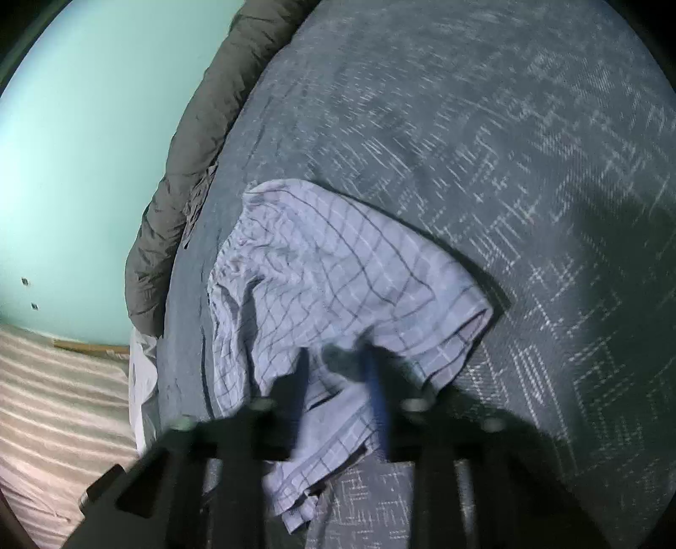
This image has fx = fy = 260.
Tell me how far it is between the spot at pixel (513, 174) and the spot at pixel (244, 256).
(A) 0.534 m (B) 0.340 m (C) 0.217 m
C
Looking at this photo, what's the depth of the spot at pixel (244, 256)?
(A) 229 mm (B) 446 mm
A
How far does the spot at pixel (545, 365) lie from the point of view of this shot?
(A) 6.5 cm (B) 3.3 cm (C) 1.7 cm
A
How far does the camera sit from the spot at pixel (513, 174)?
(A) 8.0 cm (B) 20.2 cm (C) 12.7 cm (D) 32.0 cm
A
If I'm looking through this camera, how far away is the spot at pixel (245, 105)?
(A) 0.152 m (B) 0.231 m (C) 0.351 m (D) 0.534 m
D
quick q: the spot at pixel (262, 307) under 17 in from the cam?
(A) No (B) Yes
B
